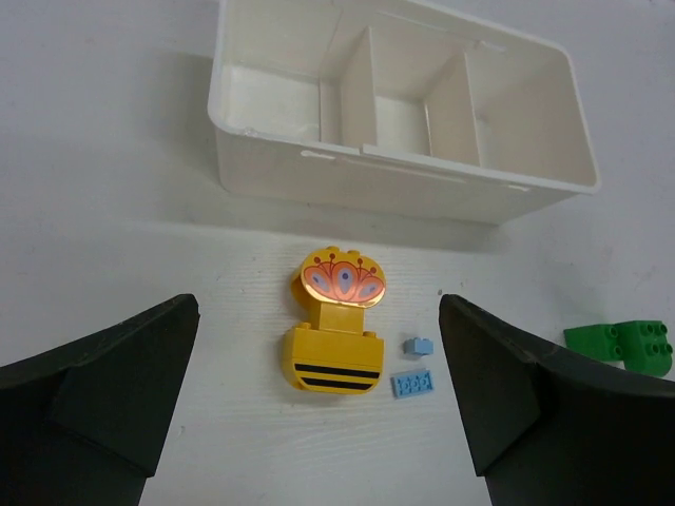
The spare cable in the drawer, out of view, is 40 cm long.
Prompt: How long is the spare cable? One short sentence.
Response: The spare cable is 40 cm long.

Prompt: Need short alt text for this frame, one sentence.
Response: Yellow, blue and green toy bricks lie on a white surface near a white divided bin.

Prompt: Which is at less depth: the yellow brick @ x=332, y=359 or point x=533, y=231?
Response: That would be the yellow brick @ x=332, y=359.

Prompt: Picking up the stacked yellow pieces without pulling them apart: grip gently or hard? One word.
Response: Gently

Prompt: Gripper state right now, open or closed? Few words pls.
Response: Open, jaws apart

